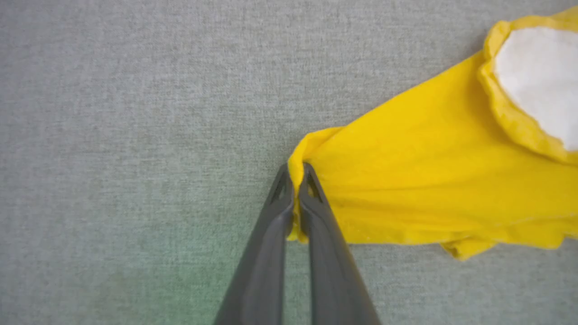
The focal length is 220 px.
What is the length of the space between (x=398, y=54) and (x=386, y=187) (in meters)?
0.065

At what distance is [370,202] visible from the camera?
0.108 metres

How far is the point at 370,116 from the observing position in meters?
0.107

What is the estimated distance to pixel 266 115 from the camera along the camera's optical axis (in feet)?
0.347

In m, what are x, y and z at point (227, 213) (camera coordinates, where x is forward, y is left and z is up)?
(0.102, 0.027, -0.027)

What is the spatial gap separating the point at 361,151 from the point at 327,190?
0.083 feet

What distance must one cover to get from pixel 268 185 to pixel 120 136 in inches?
3.08

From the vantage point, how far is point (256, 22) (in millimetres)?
113

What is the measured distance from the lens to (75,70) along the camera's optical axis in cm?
11.6

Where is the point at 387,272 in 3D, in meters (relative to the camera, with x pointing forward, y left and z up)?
(0.101, -0.046, -0.055)

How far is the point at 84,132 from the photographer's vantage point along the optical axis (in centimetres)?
11.1

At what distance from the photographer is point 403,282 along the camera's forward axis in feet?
0.329

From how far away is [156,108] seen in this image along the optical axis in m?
0.110

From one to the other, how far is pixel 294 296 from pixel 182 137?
3.63 inches

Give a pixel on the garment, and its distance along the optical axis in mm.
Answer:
(429, 180), 108 mm
